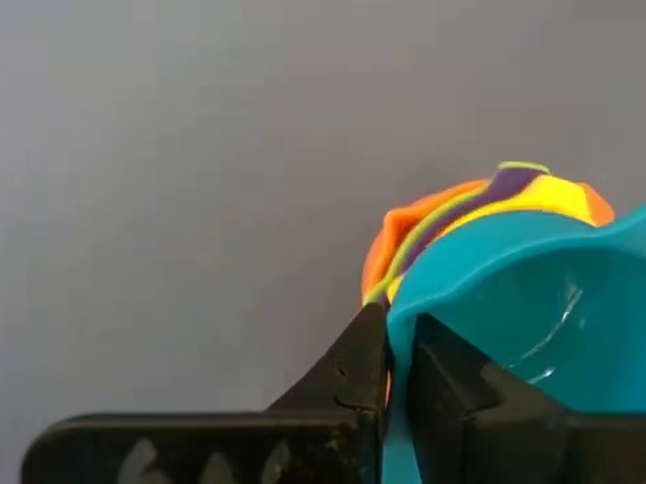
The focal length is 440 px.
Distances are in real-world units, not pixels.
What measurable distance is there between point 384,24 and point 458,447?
0.164 meters

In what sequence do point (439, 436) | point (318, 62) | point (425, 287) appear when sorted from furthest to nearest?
point (318, 62) > point (425, 287) > point (439, 436)

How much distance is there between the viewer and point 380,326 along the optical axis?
0.090 m

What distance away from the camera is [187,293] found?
18.9cm

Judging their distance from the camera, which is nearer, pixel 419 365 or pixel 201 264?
pixel 419 365

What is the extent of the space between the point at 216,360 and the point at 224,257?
0.149 feet

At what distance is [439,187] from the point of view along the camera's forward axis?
18.3 centimetres

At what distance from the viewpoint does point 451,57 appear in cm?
17.7

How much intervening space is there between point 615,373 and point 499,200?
0.056m

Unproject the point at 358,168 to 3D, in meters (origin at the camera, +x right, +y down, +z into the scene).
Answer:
(0.015, -0.030, 0.182)

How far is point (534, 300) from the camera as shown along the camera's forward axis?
12.0cm

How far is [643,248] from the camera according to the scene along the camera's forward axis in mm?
99

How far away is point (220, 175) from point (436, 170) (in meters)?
0.090

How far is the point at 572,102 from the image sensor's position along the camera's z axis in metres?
0.179

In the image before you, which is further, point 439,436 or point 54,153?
point 54,153

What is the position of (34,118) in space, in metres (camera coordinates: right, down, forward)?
(-0.113, -0.048, 0.179)

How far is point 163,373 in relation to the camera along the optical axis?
7.53 inches

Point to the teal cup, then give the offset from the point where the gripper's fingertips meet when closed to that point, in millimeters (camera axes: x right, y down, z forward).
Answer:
(564, 323), offset (52, 3, 12)
